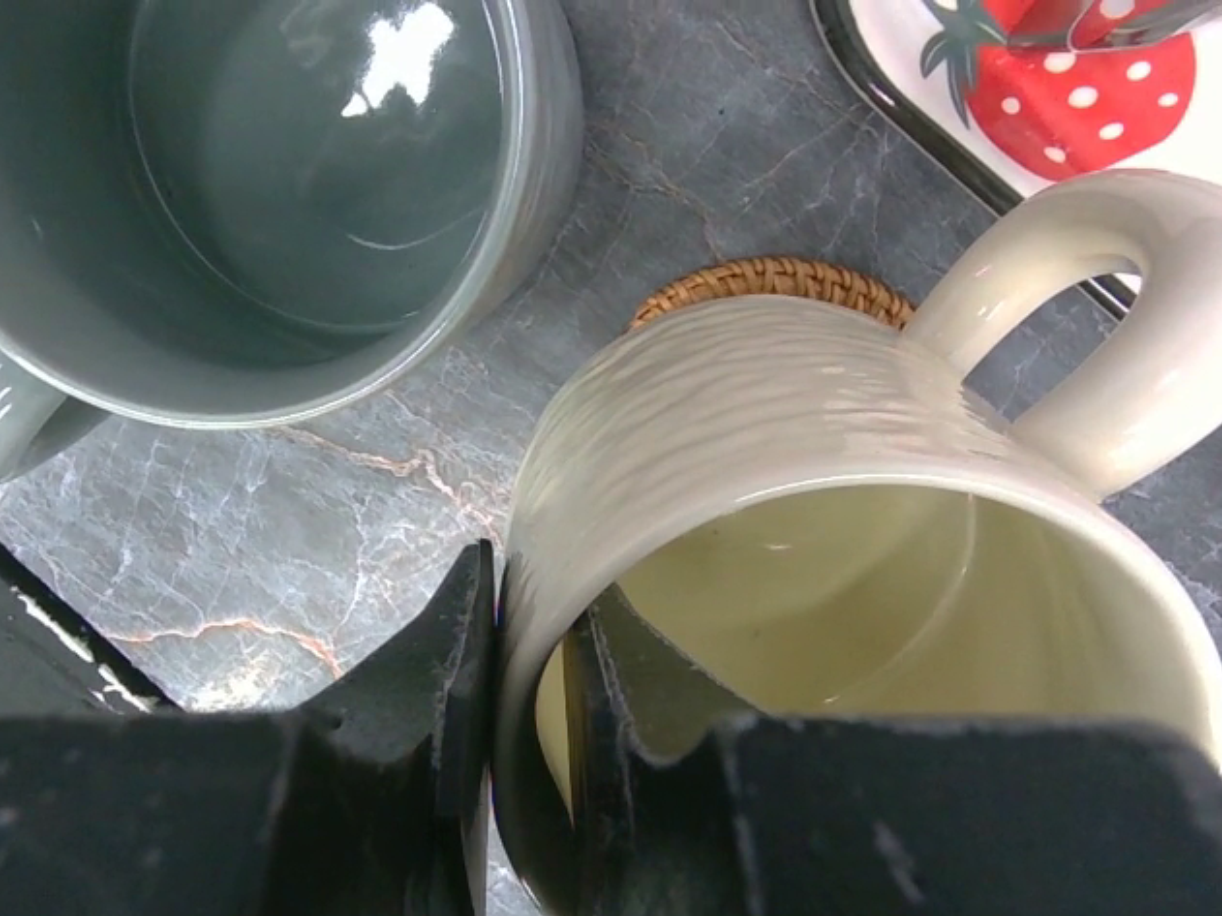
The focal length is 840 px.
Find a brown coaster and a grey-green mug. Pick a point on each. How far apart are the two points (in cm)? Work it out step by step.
Brown coaster: at (810, 275), depth ≈ 19.1 cm
Grey-green mug: at (217, 192), depth ≈ 19.3 cm
Difference in the image plane ≈ 13.8 cm
Depth difference = 19.3 − 19.1 = 0.2 cm
Total distance = √(difference in the image plane² + depth difference²) = √(13.8² + 0.2²) = 13.8 cm
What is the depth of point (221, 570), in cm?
23.2
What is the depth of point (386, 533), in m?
0.23
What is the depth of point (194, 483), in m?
0.22
